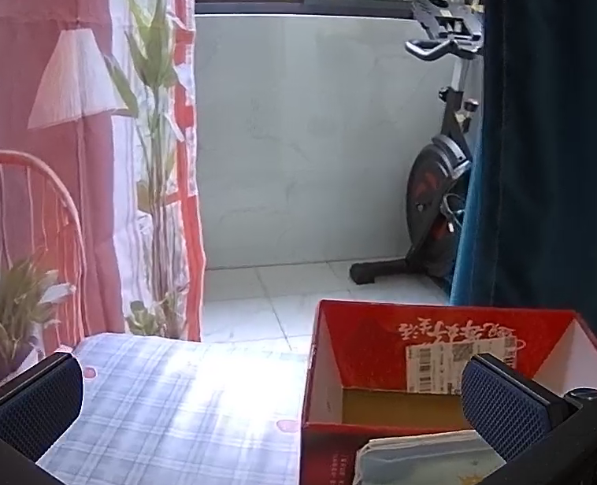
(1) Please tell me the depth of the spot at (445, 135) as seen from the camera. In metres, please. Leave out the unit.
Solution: 1.98
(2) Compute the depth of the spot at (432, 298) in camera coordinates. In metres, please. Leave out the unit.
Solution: 2.10
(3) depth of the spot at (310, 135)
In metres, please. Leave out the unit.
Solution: 2.31
